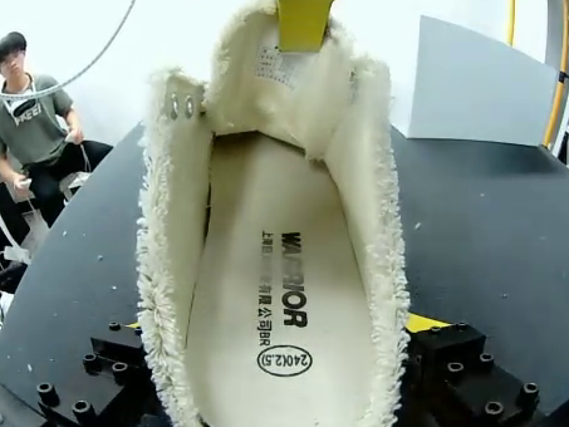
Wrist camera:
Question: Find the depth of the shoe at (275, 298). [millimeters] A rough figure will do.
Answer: 94 mm

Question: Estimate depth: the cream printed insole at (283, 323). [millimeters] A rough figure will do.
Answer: 86 mm

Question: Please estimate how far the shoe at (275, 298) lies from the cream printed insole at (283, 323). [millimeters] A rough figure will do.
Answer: 11 mm

